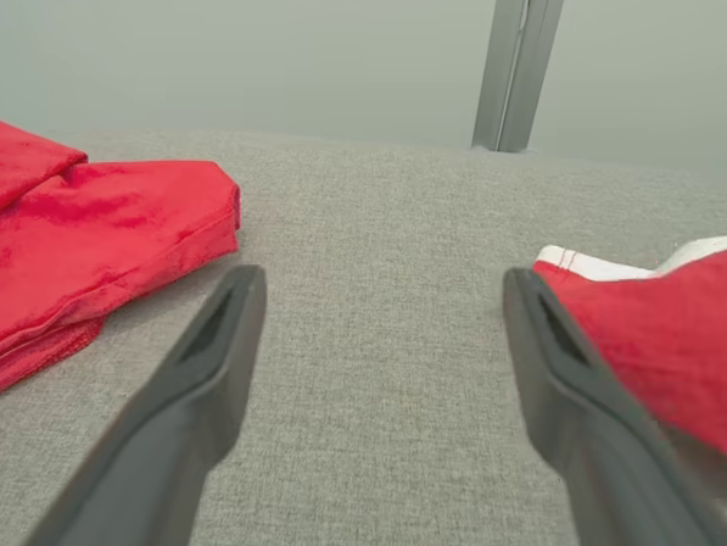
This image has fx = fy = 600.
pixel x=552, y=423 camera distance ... 8.4cm.
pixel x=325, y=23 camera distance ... 68.4cm.
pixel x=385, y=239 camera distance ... 31.9cm.
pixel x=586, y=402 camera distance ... 7.9cm.
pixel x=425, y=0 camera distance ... 66.2cm.
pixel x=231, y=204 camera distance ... 28.2cm.
